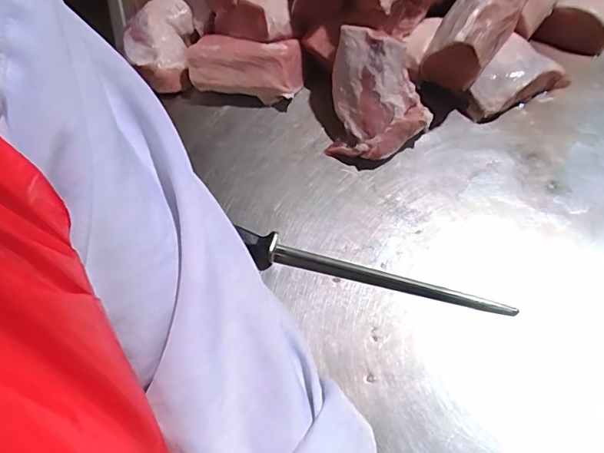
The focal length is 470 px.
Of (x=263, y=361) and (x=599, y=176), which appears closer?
(x=263, y=361)

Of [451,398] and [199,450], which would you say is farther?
[451,398]

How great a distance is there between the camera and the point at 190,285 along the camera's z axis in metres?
0.231

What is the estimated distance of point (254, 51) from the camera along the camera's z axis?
2.275 ft

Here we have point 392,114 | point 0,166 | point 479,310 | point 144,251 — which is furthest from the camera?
point 392,114

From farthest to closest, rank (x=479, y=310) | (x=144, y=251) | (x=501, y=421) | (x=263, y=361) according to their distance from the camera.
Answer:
(x=479, y=310) → (x=501, y=421) → (x=263, y=361) → (x=144, y=251)

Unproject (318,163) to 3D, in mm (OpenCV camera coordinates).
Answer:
(24, -93, 686)

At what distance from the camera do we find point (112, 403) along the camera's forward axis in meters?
0.195

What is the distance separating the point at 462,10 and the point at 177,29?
44.5 cm

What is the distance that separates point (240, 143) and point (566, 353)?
505 millimetres

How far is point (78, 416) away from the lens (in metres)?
0.181

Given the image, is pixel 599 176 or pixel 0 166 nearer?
pixel 0 166

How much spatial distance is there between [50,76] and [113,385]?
0.127 meters

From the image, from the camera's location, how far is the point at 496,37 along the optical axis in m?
0.637

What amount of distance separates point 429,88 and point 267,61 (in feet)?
0.836

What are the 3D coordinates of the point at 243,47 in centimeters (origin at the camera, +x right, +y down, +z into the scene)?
(-8.9, -27.1, 70.8)

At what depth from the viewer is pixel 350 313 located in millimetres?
574

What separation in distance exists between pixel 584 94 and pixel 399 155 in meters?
0.344

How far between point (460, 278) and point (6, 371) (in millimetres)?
514

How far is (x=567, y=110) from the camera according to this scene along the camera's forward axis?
29.38 inches

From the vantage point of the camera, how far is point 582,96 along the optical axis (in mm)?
762

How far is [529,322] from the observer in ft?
1.829

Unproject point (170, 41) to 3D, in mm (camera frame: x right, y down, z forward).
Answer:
(-208, -295, 746)
